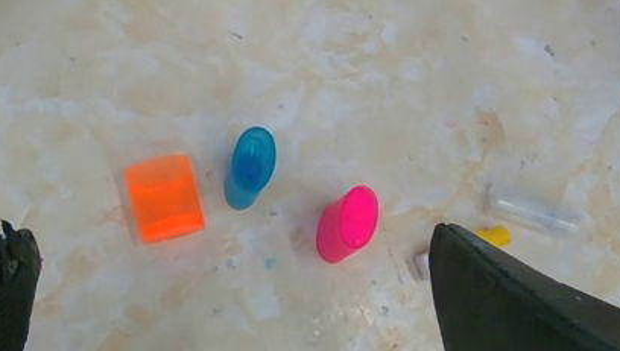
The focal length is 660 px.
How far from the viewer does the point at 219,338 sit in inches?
10.21

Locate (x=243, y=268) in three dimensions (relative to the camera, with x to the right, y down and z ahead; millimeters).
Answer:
(-28, 38, 269)

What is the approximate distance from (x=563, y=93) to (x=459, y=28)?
0.059 meters

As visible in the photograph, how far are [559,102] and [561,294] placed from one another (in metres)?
0.244

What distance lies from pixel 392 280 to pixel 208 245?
0.259ft

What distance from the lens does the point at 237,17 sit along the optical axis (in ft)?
0.989

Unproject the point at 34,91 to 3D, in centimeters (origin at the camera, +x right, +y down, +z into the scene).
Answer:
(-11.8, -3.6, 26.8)

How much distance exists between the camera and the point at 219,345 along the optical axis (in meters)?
0.258

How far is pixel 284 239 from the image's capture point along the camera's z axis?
0.277m

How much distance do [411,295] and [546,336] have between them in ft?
0.622

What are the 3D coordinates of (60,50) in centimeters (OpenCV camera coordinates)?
(-10.9, -5.4, 27.6)

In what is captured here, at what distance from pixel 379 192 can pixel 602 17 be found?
0.161 metres

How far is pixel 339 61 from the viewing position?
1.010 feet

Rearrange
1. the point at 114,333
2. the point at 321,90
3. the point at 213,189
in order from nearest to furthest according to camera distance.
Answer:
the point at 114,333 < the point at 213,189 < the point at 321,90

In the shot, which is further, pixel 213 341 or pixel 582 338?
pixel 213 341

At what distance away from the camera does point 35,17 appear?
0.277 m

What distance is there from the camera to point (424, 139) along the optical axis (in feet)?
1.007

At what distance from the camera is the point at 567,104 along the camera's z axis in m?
0.332

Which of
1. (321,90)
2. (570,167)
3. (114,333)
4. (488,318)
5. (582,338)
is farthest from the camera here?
(570,167)

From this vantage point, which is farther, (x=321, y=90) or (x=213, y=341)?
(x=321, y=90)

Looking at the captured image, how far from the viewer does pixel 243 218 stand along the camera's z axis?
0.276 meters

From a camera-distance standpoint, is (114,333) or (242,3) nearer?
(114,333)

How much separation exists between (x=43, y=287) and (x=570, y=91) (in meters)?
0.260
